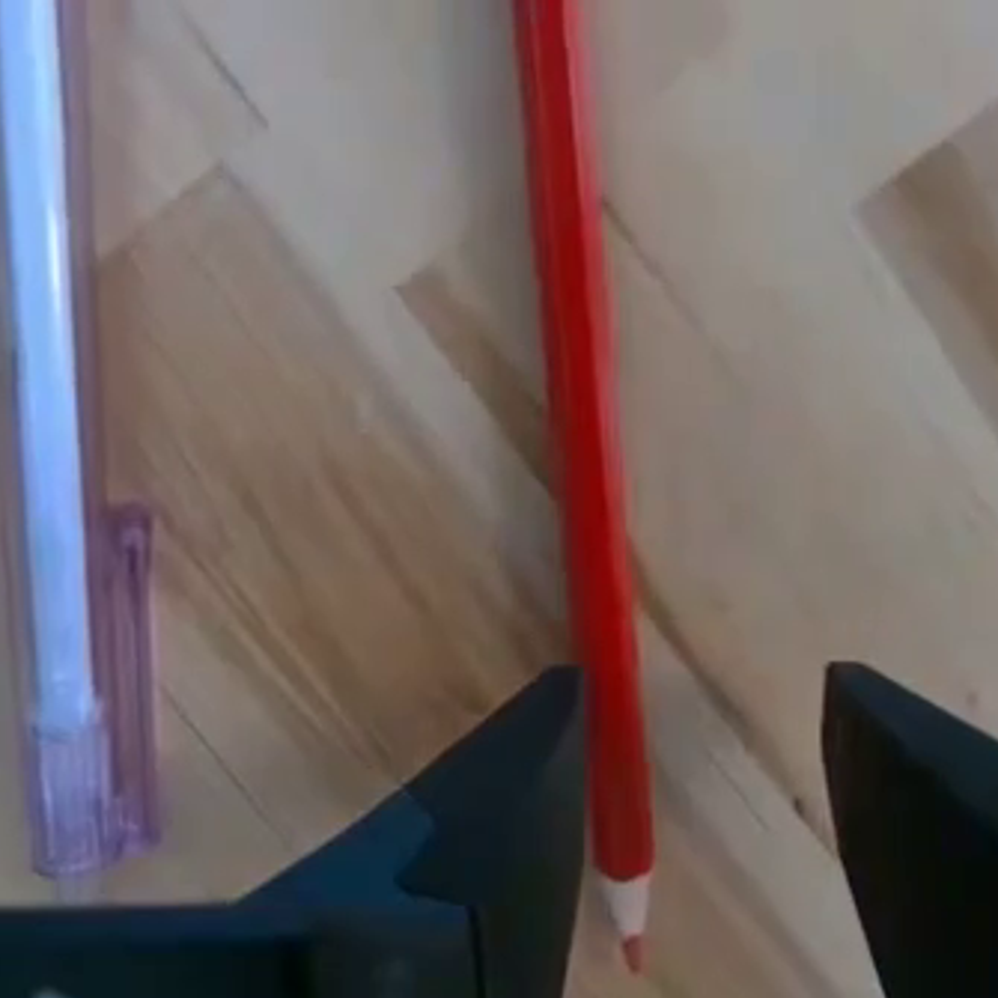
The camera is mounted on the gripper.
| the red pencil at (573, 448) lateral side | Left |
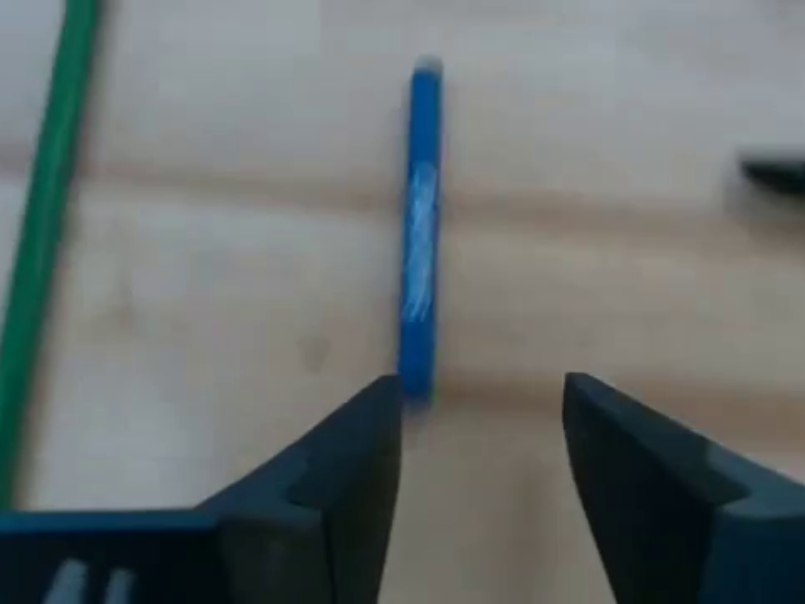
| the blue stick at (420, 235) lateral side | Left |
